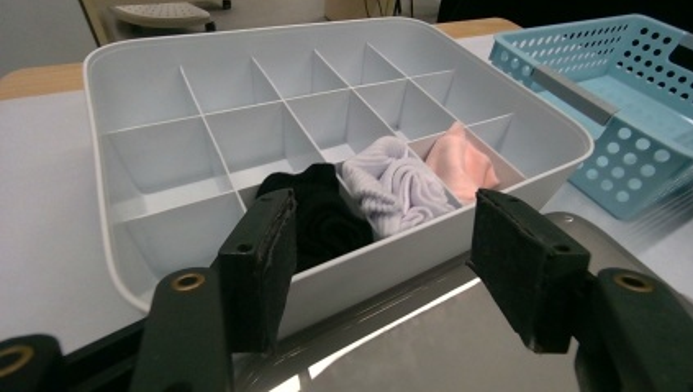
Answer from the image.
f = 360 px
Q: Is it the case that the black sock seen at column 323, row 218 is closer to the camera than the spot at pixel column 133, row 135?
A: yes
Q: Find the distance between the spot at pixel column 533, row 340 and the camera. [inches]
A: Roughly 2.9 in from the viewpoint.
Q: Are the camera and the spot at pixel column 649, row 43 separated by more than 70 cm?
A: no
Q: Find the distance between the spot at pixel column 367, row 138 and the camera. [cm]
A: It's roughly 30.0 cm from the lens.
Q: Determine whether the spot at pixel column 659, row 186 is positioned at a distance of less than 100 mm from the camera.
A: no
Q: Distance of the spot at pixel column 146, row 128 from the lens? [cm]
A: Close to 23.8 cm.
